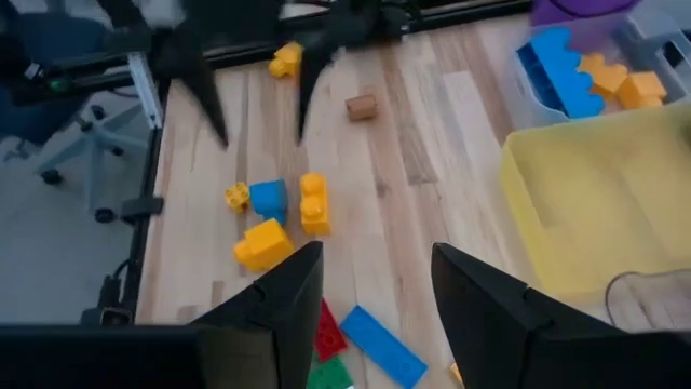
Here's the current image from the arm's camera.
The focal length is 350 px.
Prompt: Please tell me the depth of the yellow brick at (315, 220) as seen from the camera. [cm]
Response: 41.7

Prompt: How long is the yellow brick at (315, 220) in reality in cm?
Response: 7.4

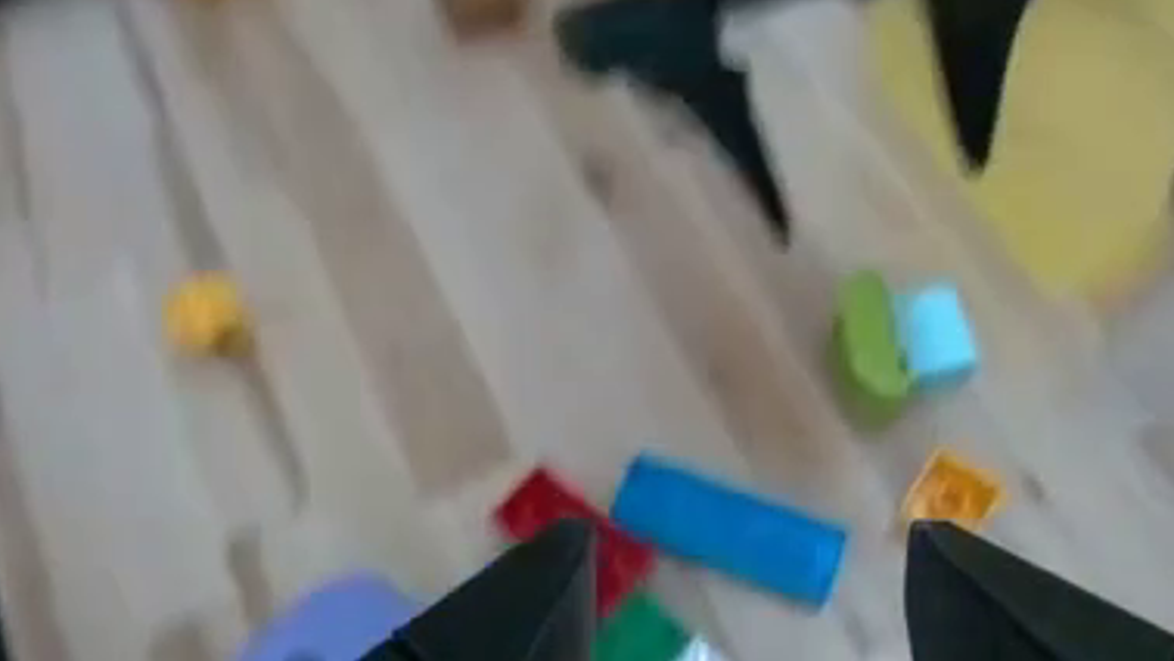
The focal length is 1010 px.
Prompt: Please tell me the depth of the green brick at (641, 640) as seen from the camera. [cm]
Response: 39.8

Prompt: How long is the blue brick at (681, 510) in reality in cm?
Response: 9.7

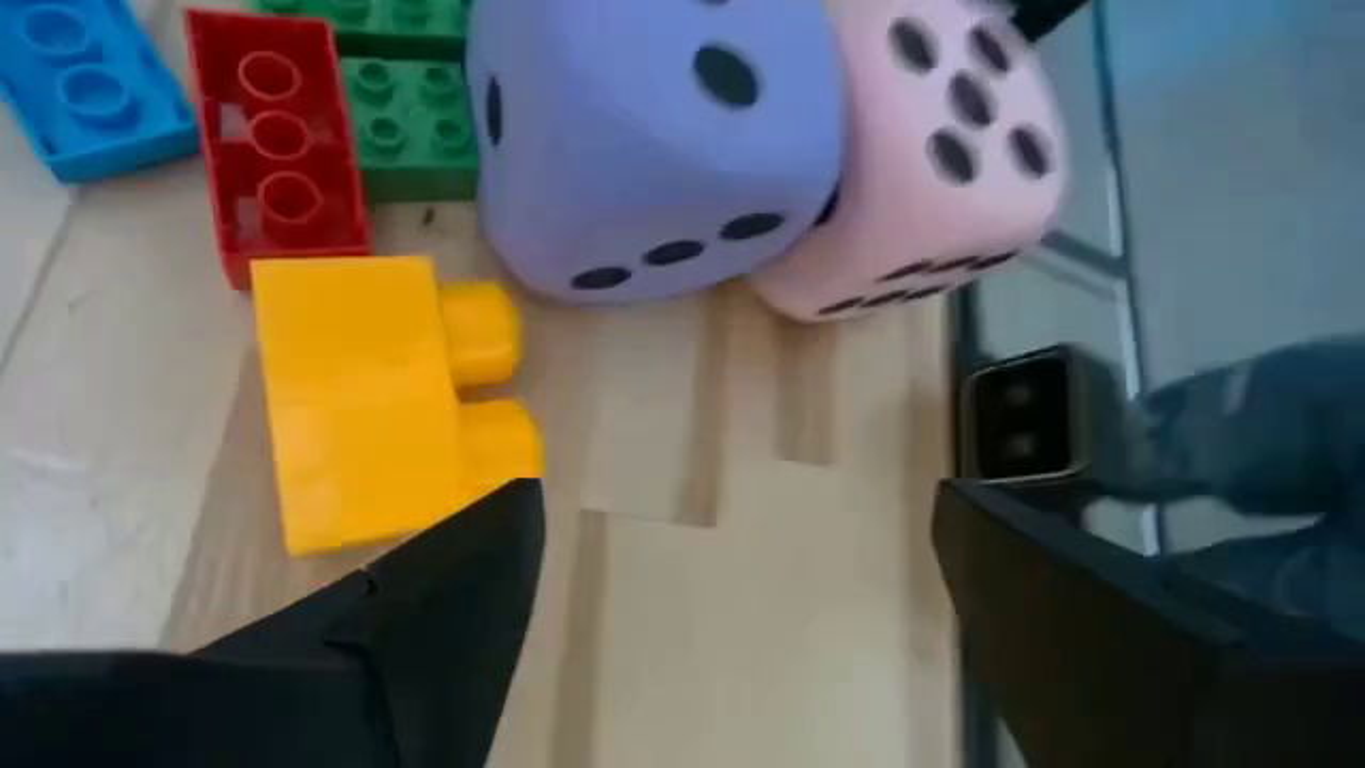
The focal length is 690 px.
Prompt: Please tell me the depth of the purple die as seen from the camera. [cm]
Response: 14.9

